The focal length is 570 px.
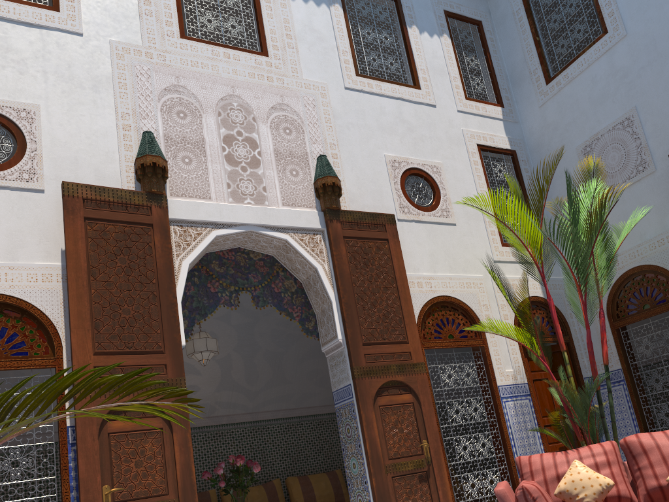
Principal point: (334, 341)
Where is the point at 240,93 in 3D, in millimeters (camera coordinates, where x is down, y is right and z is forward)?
(-1725, -658, 3988)

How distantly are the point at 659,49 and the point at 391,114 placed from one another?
6.54ft

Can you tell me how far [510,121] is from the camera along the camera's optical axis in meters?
5.30

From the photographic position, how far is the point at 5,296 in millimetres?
2955

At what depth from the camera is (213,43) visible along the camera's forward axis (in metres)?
4.02

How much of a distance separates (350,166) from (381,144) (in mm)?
396

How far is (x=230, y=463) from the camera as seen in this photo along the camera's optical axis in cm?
430

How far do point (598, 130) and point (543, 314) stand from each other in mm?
1541

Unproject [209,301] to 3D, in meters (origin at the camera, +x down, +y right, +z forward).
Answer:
(-0.26, -0.82, 3.76)

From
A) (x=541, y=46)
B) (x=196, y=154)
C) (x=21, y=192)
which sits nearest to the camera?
(x=21, y=192)

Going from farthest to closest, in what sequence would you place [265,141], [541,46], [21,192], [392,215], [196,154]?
[541,46] > [392,215] > [265,141] > [196,154] > [21,192]

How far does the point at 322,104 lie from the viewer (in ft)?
14.1

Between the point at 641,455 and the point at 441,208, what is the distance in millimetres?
2387

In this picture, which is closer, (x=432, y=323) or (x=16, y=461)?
(x=432, y=323)

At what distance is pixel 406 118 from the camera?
15.4 ft

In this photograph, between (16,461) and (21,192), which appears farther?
(16,461)

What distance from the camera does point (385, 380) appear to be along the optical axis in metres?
3.79

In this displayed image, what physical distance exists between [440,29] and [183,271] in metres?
3.53

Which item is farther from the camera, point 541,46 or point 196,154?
point 541,46

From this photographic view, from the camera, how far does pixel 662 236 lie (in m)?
4.21

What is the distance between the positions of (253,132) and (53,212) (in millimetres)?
1450

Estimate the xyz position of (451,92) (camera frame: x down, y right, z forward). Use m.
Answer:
(-2.19, 1.03, 5.03)

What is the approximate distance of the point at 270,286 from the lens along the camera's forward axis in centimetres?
400
